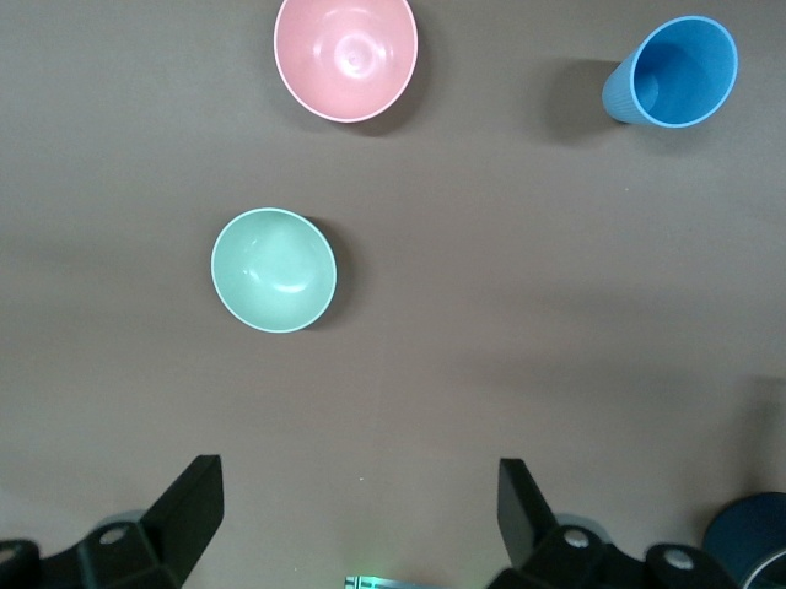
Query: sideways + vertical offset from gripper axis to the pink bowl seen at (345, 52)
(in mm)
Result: Move 37 mm left and 270 mm up.
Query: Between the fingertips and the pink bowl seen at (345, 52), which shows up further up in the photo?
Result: In the photo, the pink bowl seen at (345, 52) appears further up.
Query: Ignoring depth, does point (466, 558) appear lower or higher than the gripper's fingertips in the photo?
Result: Point (466, 558) is lower in the photo.
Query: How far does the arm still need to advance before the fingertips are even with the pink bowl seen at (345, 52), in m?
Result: Looks like 0.351 m.
